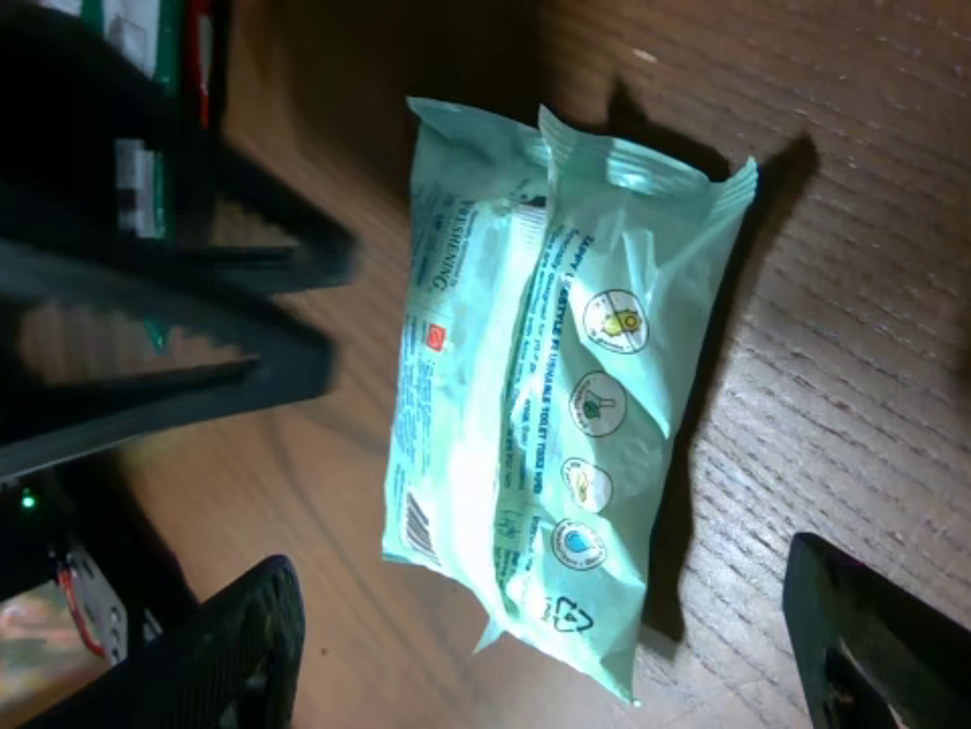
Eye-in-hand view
how much further forward from fingertips to the light green packet
(Unit: cm)
4.1 cm
What's the lateral misalignment of the light green packet relative to the jaws in cm?
0.4 cm right
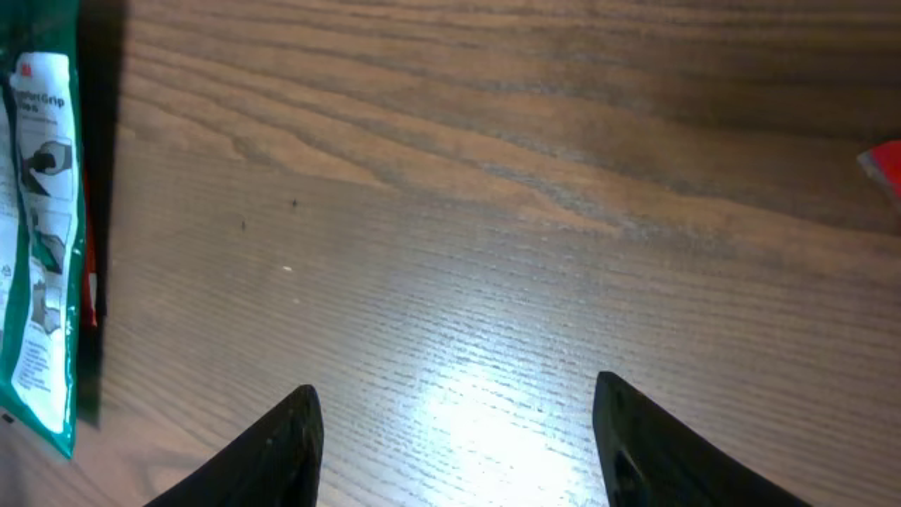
how much further forward from fingertips to the light green packet
(Unit: cm)
20.2 cm
What's the lateral misalignment of the light green packet relative to the jaws in cm?
25.6 cm left
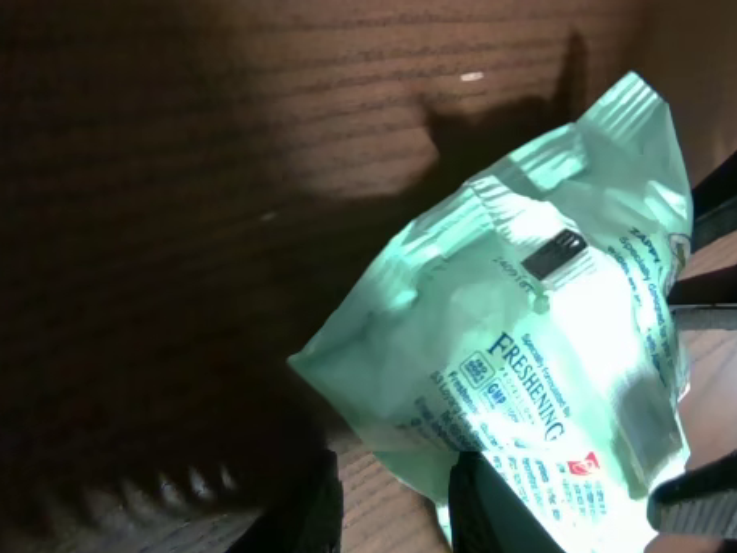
What's the lateral misalignment of the light green packet relative to the jaws in cm?
1.7 cm right
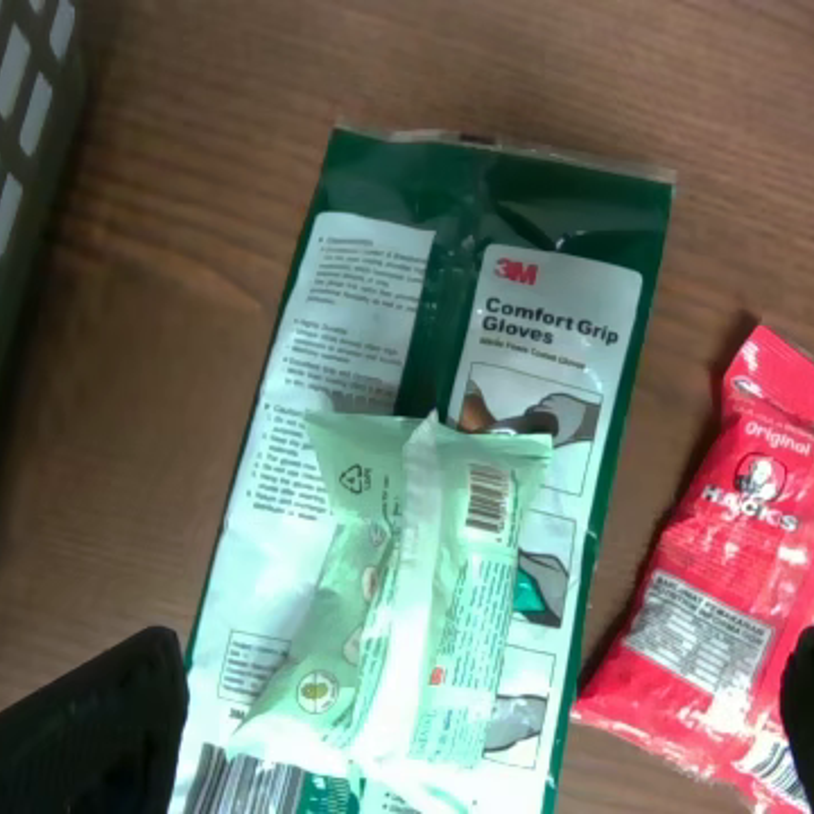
What's the lateral misalignment of the light green packet relative to the jaws in cm?
3.0 cm left
